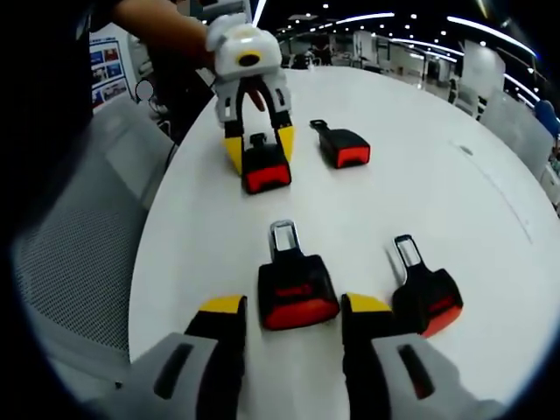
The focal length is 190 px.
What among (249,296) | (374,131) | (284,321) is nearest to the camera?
(284,321)

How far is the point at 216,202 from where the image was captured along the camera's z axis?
20.4 cm

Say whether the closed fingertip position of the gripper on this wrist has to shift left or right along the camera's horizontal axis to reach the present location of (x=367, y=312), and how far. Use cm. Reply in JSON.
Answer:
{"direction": "right", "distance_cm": 3.5}

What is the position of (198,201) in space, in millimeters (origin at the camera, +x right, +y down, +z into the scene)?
(-110, -17, 210)

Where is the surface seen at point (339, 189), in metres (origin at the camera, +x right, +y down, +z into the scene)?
(0.057, -0.028, 0.195)

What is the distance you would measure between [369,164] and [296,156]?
10.1cm

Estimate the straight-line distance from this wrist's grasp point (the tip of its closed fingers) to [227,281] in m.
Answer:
0.06

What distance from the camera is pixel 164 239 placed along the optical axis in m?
0.18

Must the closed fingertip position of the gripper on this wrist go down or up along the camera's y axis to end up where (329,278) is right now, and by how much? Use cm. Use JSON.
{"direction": "up", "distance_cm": 2.1}

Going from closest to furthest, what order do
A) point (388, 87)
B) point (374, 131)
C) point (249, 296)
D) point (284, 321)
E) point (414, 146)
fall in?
point (284, 321) → point (249, 296) → point (414, 146) → point (374, 131) → point (388, 87)

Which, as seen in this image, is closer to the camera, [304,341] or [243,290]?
[304,341]

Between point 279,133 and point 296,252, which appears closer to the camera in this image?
point 296,252

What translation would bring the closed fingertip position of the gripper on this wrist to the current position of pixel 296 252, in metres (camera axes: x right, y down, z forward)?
(0.003, -0.034, 0.012)

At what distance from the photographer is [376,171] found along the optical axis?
0.21 metres

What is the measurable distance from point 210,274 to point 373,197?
178 millimetres

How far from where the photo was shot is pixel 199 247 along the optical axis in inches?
6.54

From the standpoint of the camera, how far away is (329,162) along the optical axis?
22.8 centimetres

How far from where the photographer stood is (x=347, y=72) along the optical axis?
919mm

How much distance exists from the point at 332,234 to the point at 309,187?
0.211ft

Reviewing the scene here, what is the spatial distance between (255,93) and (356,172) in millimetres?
182

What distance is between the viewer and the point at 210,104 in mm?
578

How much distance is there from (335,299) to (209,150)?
30.5cm

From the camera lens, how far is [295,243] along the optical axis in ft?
0.51

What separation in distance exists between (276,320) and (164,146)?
1.276ft

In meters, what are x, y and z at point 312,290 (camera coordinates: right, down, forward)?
(0.015, 0.045, 0.104)

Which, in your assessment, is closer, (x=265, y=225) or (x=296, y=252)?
(x=296, y=252)

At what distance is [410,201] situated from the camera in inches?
6.78
